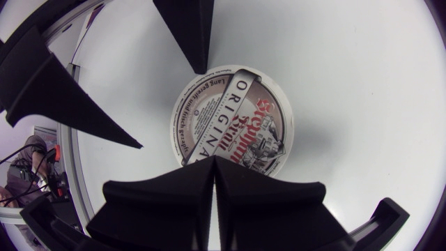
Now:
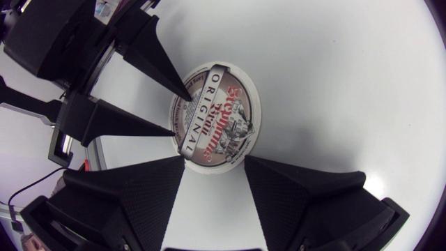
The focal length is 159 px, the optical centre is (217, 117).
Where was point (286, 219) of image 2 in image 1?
on the gripper
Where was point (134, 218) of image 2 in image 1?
on the gripper
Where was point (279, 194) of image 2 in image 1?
on the gripper
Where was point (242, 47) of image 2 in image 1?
[319, 143]
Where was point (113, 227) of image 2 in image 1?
on the gripper
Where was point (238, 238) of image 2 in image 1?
out of view
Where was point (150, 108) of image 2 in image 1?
[158, 144]
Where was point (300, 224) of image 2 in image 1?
on the gripper
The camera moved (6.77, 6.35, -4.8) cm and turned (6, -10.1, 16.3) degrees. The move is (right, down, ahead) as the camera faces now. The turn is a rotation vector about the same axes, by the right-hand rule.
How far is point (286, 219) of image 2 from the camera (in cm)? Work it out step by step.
Same point in image 1: it moves with the camera, so can't triangulate
Depth ≈ 6.1 cm
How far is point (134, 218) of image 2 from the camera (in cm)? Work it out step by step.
Same point in image 1: it moves with the camera, so can't triangulate
Depth ≈ 4.9 cm
